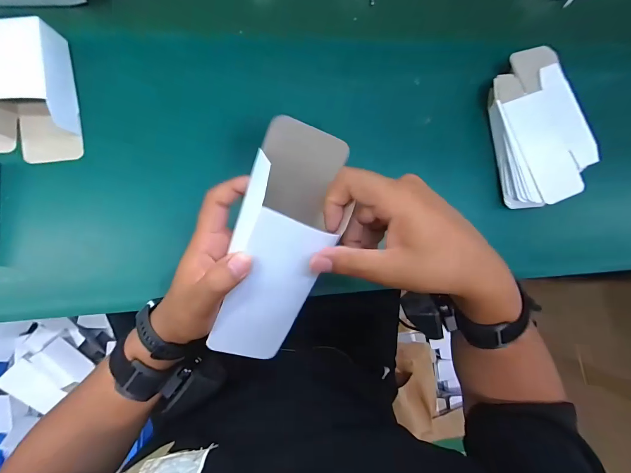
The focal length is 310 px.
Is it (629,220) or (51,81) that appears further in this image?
(629,220)

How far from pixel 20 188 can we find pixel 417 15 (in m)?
0.553

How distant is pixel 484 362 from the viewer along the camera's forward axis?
0.336 m

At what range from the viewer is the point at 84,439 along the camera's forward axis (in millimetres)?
283

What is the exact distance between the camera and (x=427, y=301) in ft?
0.882

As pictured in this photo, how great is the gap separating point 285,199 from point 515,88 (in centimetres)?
37.5

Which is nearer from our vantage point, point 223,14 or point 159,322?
point 159,322

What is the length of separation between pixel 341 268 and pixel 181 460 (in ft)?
0.678

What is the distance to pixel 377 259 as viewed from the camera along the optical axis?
216 millimetres

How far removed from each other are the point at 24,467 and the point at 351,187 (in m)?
0.370

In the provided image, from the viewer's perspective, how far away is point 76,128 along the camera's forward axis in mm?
367

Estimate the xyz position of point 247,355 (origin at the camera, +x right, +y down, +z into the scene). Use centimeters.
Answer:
(-6.0, 10.6, 27.9)

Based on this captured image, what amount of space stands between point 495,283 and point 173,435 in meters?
0.319

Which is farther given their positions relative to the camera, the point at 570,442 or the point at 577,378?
the point at 577,378

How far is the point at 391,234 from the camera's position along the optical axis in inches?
8.62

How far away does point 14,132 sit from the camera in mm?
359

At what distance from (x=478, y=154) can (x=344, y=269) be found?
356 millimetres

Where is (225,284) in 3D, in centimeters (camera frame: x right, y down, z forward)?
(-6.4, 3.4, 22.1)

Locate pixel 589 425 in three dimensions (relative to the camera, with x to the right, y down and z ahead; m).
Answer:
(0.709, 0.488, 0.810)

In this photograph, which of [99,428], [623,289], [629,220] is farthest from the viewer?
[623,289]

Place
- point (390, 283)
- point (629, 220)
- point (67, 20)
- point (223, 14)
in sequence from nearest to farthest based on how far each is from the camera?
point (390, 283), point (67, 20), point (223, 14), point (629, 220)

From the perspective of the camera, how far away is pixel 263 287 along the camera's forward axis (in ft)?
0.805

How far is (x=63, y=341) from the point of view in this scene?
0.657m
